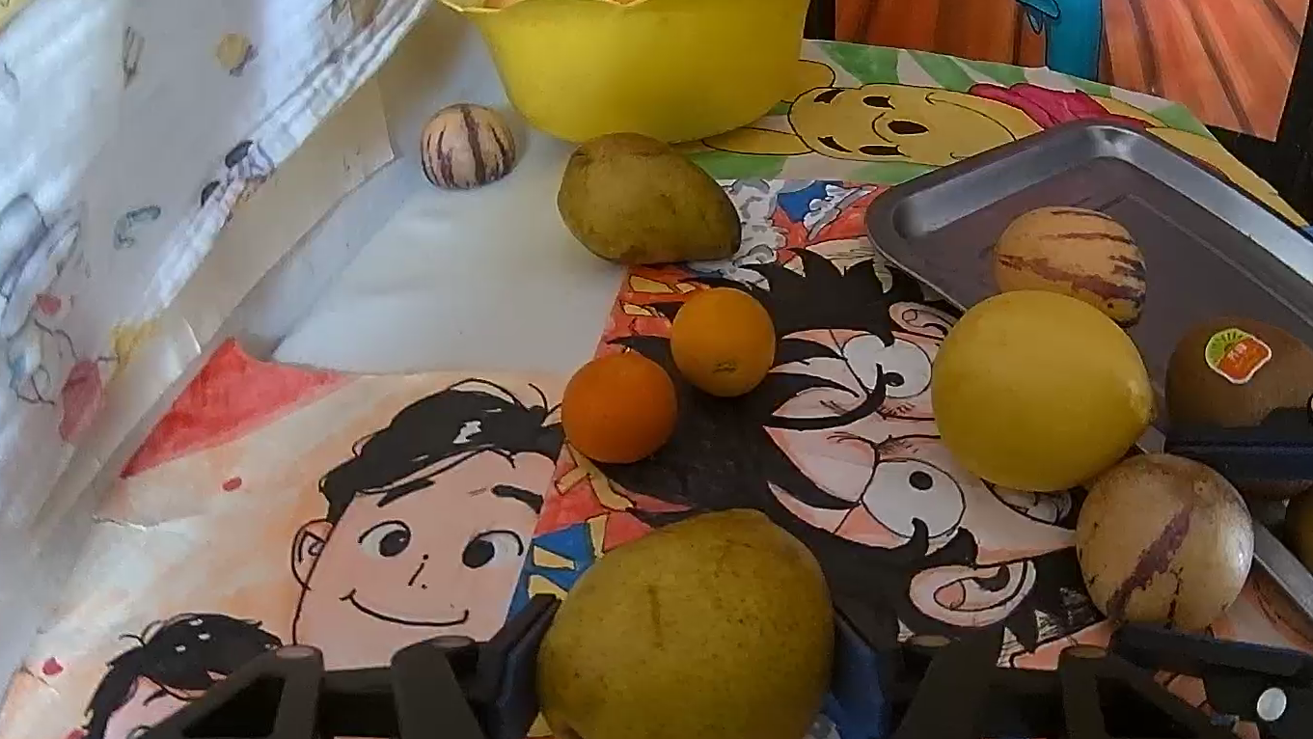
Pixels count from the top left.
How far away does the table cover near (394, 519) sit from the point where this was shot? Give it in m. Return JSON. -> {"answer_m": 0.201}
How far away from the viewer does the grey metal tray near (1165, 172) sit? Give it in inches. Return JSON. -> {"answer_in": 11.5}
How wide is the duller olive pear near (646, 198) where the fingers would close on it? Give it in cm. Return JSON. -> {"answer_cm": 6.6}
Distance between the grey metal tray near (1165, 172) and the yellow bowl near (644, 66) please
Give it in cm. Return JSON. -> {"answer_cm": 27.3}
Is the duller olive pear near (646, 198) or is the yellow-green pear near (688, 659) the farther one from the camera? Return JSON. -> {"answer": "duller olive pear"}
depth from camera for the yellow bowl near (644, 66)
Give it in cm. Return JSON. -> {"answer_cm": 30.7}
